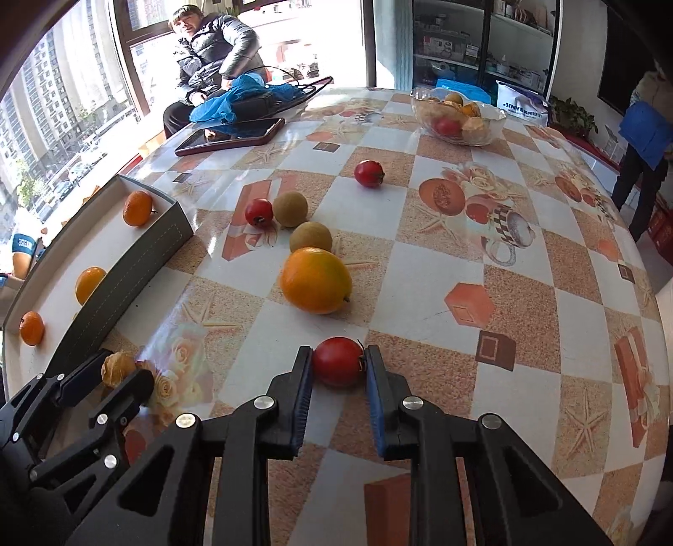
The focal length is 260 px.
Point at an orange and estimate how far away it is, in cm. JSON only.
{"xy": [316, 283], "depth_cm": 12.2}
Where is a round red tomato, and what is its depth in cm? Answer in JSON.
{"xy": [337, 357], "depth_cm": 10.9}
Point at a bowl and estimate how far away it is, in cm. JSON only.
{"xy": [449, 122], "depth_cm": 22.7}
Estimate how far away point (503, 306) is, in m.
0.137
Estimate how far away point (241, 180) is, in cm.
22.6
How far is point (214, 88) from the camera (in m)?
0.938
